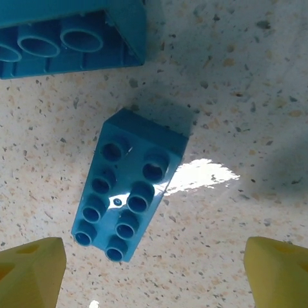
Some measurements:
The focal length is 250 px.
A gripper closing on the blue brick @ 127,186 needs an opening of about 3.2 centimetres.
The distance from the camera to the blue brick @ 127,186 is 10.4 centimetres.
